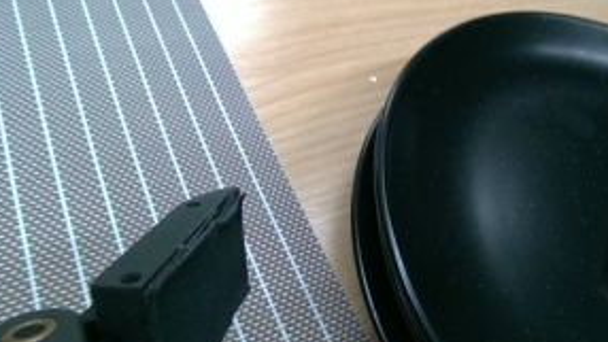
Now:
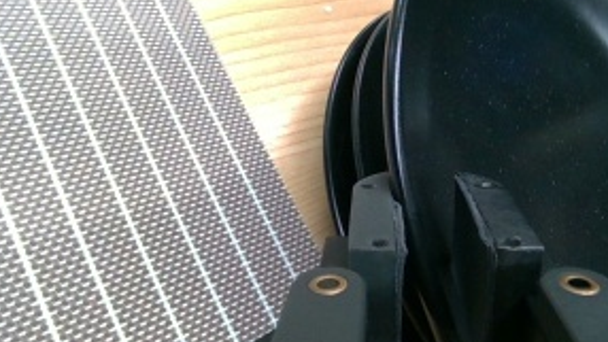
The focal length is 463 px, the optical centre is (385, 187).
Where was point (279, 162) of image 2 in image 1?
[317, 227]
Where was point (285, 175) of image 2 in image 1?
[324, 239]
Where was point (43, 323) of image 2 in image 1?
out of view
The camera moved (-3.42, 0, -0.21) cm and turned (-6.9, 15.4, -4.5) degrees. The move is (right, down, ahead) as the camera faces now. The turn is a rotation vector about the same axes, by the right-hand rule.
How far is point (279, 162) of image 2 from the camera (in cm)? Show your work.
Same point in image 1: (317, 227)
Lens distortion: small
With the camera's turn undone = (317, 227) rotated by (6.9, -15.4, 4.5) degrees = (181, 161)
Parallax in x = 181 − 279 = -98 px
Pixels from centre = 181 − 385 = -204 px
Depth = (focal length × move right − pixels from centre × move ahead) ÷ parallax = (463 × (-3.42) − (-204) × (-0.21)) ÷ (-98) = (-1583.46 − 42.84) ÷ (-98) = -1626.3 ÷ (-98) = 16.6 cm
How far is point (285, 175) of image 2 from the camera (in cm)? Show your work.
Same point in image 1: (324, 239)
Lens distortion: small
With the camera's turn undone = (324, 239) rotated by (6.9, -15.4, 4.5) degrees = (188, 174)
Parallax in x = 188 − 285 = -97 px
Pixels from centre = 188 − 385 = -197 px
Depth = (focal length × move right − pixels from centre × move ahead) ÷ parallax = (463 × (-3.42) − (-197) × (-0.21)) ÷ (-97) = (-1583.46 − 41.37) ÷ (-97) = -1624.83 ÷ (-97) = 16.8 cm
